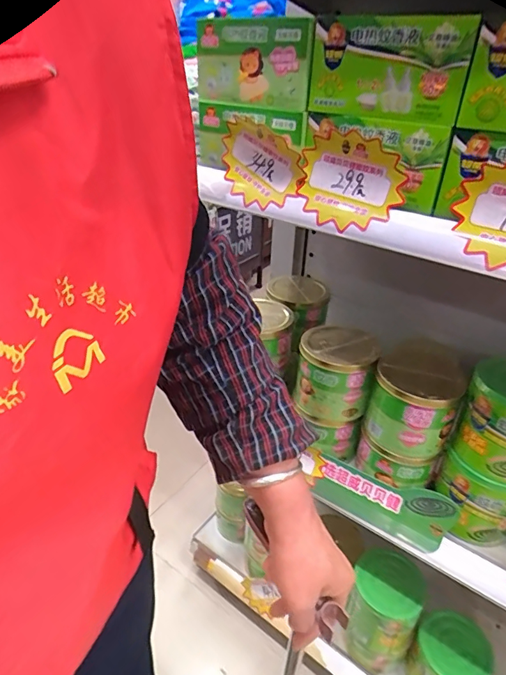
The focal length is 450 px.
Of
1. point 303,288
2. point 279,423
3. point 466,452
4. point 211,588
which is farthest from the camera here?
point 211,588

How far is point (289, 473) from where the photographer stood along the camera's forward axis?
1.320 feet

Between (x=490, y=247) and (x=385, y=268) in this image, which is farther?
(x=385, y=268)

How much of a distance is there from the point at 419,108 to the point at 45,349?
20.15 inches

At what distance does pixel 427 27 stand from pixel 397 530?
71.6 centimetres

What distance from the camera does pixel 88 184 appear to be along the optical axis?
0.192 metres

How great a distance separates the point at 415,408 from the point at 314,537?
341 mm

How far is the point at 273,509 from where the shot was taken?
395mm

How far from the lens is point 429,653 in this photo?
2.777 feet

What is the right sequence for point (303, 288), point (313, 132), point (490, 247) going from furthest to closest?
point (303, 288) → point (313, 132) → point (490, 247)

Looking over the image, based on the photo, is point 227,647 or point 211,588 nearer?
point 227,647

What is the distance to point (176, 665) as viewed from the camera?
1.061m

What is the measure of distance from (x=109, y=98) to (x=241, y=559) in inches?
44.37

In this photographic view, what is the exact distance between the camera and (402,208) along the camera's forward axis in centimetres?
54.5

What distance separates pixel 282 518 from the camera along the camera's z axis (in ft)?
1.290

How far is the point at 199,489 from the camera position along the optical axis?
1.404 m

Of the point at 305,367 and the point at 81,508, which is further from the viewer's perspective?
the point at 305,367

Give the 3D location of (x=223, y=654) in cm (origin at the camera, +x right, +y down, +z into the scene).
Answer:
(-7.1, 75.7, 107.4)

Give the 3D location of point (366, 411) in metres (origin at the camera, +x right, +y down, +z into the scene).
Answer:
(0.197, 0.129, 0.780)

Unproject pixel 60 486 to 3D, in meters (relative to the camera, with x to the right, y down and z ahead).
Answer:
(-0.087, 0.068, 0.204)

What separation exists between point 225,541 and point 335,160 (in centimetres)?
96.3

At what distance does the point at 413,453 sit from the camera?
0.707 meters

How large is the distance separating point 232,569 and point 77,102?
1.134 meters
